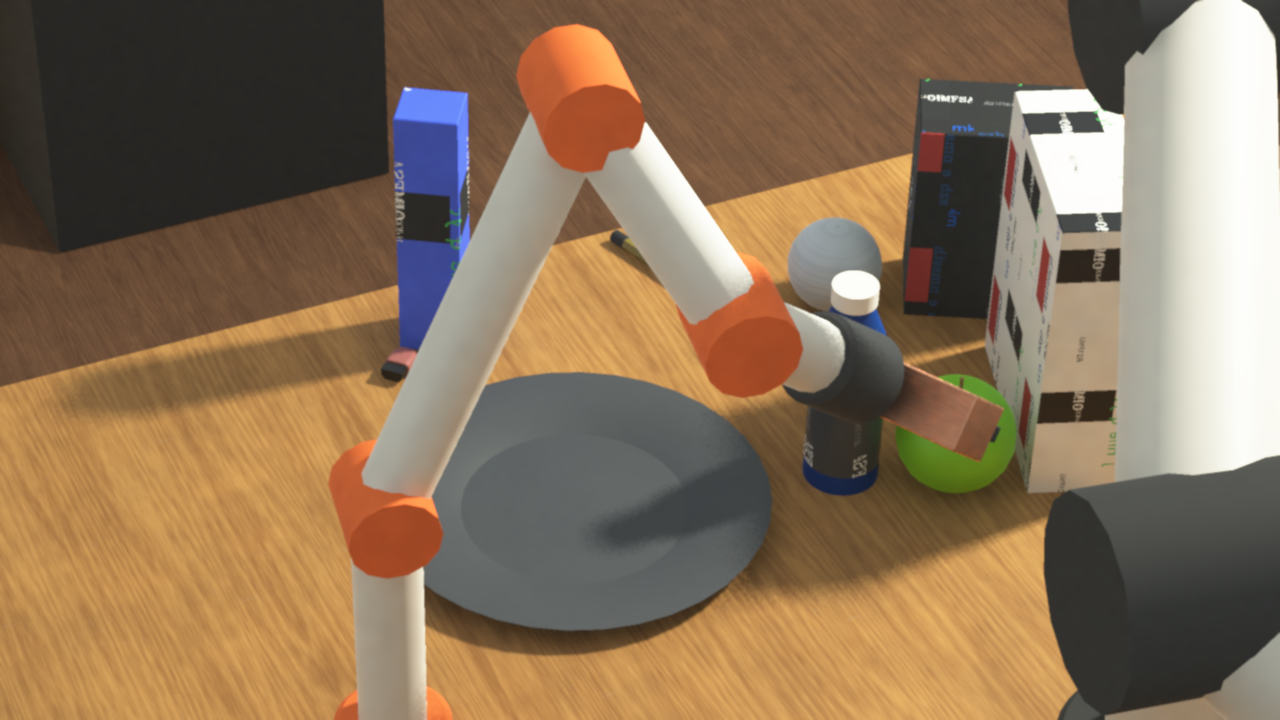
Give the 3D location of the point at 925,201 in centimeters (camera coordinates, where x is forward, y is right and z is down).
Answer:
(210.7, 19.7, -10.9)

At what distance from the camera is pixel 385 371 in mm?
2090

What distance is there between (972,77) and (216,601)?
2238mm

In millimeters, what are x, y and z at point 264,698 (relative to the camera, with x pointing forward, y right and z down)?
(1851, -227, 205)

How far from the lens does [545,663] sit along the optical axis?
1.881m

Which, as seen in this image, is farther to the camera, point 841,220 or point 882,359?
point 841,220

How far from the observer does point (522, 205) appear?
5.158 feet

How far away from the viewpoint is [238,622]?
6.245 feet

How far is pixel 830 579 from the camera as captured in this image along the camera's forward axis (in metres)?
1.948

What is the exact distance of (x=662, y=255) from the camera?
157.5 cm

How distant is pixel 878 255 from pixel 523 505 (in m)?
0.333

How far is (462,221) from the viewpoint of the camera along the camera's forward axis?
81.38 inches

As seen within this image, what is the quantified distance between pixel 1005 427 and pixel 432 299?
40.4cm

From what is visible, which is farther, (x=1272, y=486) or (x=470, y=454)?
(x=470, y=454)

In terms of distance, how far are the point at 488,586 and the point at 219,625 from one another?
169mm

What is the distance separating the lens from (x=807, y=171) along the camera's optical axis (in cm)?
380.2

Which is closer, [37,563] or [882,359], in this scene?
[882,359]
